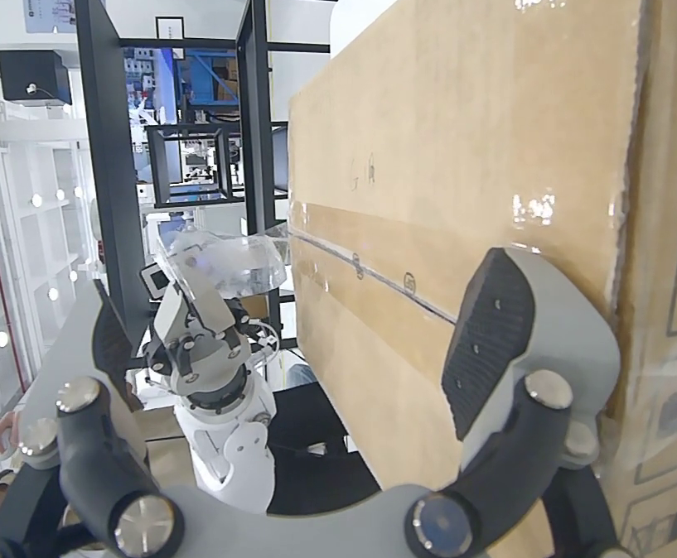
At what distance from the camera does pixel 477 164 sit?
0.119m

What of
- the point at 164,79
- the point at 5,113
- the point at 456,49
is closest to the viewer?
the point at 456,49

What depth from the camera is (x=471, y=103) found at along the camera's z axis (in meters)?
0.118

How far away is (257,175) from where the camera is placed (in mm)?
936

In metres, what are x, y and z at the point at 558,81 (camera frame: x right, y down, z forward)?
(0.050, -0.044, 0.088)

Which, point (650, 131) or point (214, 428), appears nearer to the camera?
point (650, 131)

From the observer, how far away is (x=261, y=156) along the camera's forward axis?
0.855m

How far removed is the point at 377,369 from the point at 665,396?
0.140 metres

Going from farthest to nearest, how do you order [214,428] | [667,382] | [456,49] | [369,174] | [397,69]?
[214,428] > [369,174] > [397,69] > [456,49] > [667,382]

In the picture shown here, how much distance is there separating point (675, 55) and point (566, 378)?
66 mm

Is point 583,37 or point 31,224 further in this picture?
point 31,224

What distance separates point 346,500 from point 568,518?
993 mm

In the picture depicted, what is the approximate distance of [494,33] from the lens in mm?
104

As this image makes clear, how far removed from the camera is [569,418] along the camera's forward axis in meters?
0.076

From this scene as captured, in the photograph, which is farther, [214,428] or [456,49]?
[214,428]

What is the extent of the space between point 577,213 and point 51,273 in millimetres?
6112

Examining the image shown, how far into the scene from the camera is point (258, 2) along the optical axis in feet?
2.493

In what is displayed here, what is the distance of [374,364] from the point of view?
22.5 centimetres

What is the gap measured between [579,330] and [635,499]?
0.053 meters

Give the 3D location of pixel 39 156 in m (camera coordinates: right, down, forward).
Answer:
(-3.715, -1.448, 4.564)

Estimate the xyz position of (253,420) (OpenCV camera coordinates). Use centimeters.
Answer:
(-9.3, 15.7, 44.3)

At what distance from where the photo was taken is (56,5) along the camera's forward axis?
2598mm

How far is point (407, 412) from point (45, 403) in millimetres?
149
